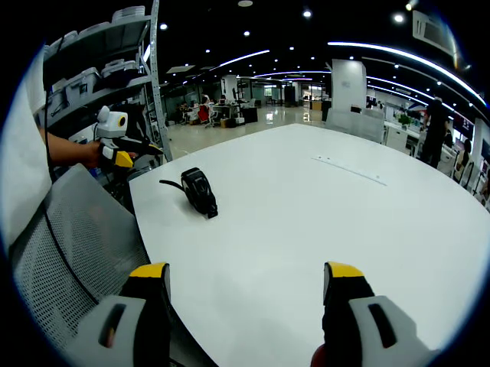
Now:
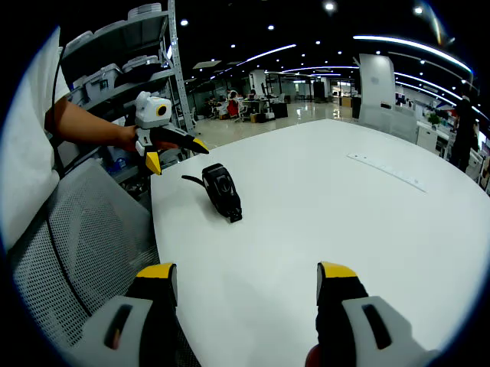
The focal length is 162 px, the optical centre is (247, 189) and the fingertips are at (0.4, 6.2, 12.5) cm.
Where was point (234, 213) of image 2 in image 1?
[211, 210]
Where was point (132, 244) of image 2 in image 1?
[121, 244]
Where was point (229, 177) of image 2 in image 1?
[205, 179]
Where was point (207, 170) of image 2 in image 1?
[185, 173]
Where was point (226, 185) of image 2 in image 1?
[203, 186]
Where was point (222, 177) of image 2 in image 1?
[199, 179]
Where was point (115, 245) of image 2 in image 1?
[104, 247]
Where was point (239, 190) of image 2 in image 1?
[214, 190]
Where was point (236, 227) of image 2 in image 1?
[214, 225]
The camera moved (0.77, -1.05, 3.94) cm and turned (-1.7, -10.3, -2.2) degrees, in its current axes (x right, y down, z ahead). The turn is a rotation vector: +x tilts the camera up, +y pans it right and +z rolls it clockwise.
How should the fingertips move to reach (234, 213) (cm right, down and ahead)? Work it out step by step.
In image 1: (211, 210)
Lens distortion: small
Without the rotation = (211, 210) rotated by (1.7, 10.3, 2.2) degrees = (240, 204)
Disparity in y = 204 − 213 = -9 px, too small to triangulate
Depth by eye ≈ 29.4 cm
Right of the camera = (x − centre x) × depth ÷ focal length = (234 − 247) × 29.4 ÷ 162 = -2.4 cm
Down from the camera = (y − centre y) × depth ÷ focal length = (213 − 189) × 29.4 ÷ 162 = 4.4 cm
From the fingertips = (right, down, depth) − fingertips = (-2.4, 4.4, 29.4) − (0.4, 6.2, 12.5) = (-2.8, -1.8, 16.9) cm
Is that point where the fingertips would close? no
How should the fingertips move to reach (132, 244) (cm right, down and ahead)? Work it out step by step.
In image 1: (121, 244)
Lens distortion: too large to triangulate
Depth by eye ≈ 22.0 cm
Right of the camera ≈ -20.3 cm
Down from the camera ≈ 9.7 cm
From the fingertips = (right, down, depth) − fingertips = (-20.3, 9.7, 22.0) − (0.4, 6.2, 12.5) = (-20.7, 3.5, 9.5) cm
Is that point where the fingertips would close? no
